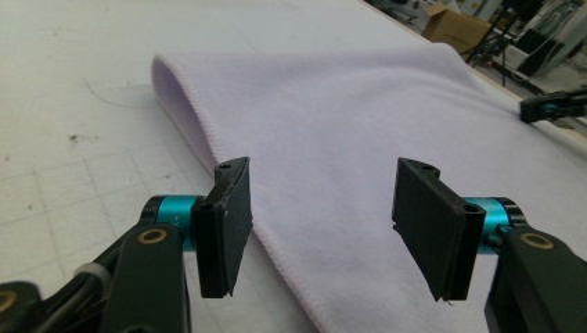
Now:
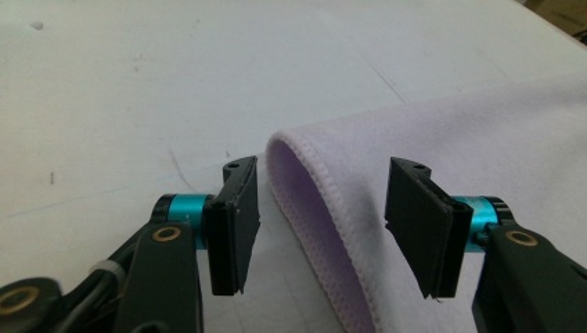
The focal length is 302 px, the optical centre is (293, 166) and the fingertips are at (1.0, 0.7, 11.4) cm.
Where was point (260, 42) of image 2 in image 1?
[159, 24]
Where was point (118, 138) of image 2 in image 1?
[42, 71]
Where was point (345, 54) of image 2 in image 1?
[227, 34]
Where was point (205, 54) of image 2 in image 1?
[113, 29]
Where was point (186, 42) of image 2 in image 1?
[97, 21]
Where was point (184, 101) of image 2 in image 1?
[95, 54]
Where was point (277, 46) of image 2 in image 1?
[172, 27]
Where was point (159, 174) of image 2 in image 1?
[74, 89]
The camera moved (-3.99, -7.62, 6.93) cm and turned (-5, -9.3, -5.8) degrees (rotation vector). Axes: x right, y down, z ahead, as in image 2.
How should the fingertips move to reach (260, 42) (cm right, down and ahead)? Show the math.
In image 1: (159, 24)
Lens distortion: small
With the camera's turn undone = (159, 24) rotated by (5, 9.3, 5.8) degrees = (225, -11)
Disparity in y = -11 - 42 = -53 px
Pixels from centre = -11 - 166 = -177 px
Depth = (focal length * move down - pixels from centre * move ahead) / disparity = (302 * (-7.62) - (-177) * 6.93) / (-53) = (-2301.24 - (-1226.61)) / (-53) = -1074.63 / (-53) = 20.3 cm
Right of the camera = (x - centre x) * depth / focal length = (260 - 293) * 20.3 / 302 = -2.2 cm
Down from the camera = (y - centre y) * depth / focal length = (42 - 166) * 20.3 / 302 = -8.3 cm
Offset = (right, down, depth) - fingertips = (-2.2, -8.3, 20.3) - (1.0, 0.7, 11.4) = (-3.2, -9.0, 8.9) cm
Would the fingertips close on that exact spot? no
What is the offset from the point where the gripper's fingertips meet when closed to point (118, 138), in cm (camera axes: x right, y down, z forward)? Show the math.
In image 1: (42, 71)
Lens distortion: small
With the camera's turn undone = (42, 71) rotated by (5, 9.3, 5.8) degrees = (120, 32)
Disparity in y = 32 - 138 = -106 px
Pixels from centre = 32 - 166 = -134 px
Depth = (focal length * move down - pixels from centre * move ahead) / disparity = (302 * (-7.62) - (-134) * 6.93) / (-106) = (-2301.24 - (-928.62)) / (-106) = -1372.62 / (-106) = 12.9 cm
Right of the camera = (x - centre x) * depth / focal length = (118 - 293) * 12.9 / 302 = -7.5 cm
Down from the camera = (y - centre y) * depth / focal length = (138 - 166) * 12.9 / 302 = -1.2 cm
Offset = (right, down, depth) - fingertips = (-7.5, -1.2, 12.9) - (1.0, 0.7, 11.4) = (-8.5, -1.9, 1.5) cm
Would the fingertips close on that exact spot? no
